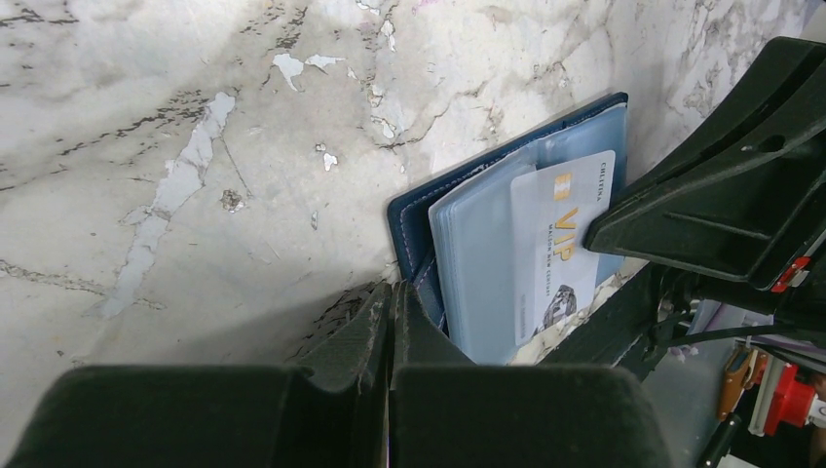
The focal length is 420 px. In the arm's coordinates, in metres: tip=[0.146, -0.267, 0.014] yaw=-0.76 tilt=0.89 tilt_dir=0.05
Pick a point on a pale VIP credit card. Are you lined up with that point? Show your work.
Pale VIP credit card: pixel (560, 195)
Going straight down, the gripper lands at: (389, 289)
Error right in the picture ≈ 0.076 m
Error up in the picture ≈ 0.028 m
Picture right, in the arm's axes = (cos(yaw), sin(yaw)) = (cos(-0.76), sin(-0.76)) = (0.725, -0.689)
Picture up, in the arm's axes = (-sin(yaw), cos(yaw)) = (0.689, 0.725)
Move = error right × picture right + error up × picture up = 0.076 × (0.725, -0.689) + 0.028 × (0.689, 0.725) = (0.074, -0.032) m
Target = tip + move = (0.146, -0.267) + (0.074, -0.032) = (0.220, -0.299) m
Distance to move = √(0.074² + (-0.032)²) = 0.081 m
Lined up (within 0.02 m)? 0.081 ≥ 0.02, so no
